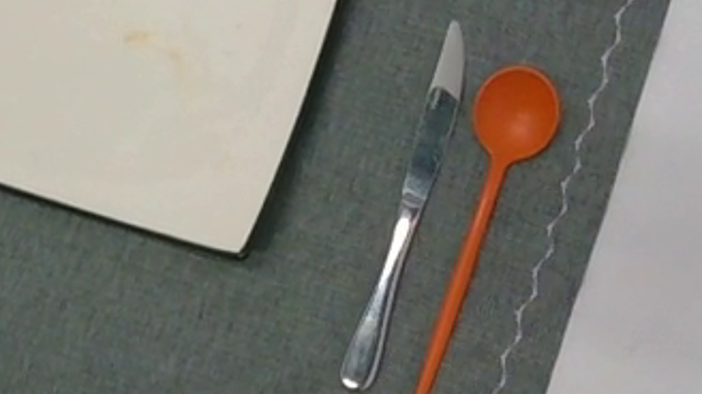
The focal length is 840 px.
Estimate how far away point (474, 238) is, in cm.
40.7
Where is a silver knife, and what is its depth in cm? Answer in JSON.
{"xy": [444, 99], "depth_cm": 41.2}
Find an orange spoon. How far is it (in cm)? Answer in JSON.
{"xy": [514, 114], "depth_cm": 40.4}
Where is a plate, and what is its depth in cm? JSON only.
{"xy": [90, 24], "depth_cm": 39.7}
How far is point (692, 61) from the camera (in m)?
0.418
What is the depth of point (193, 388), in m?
0.404
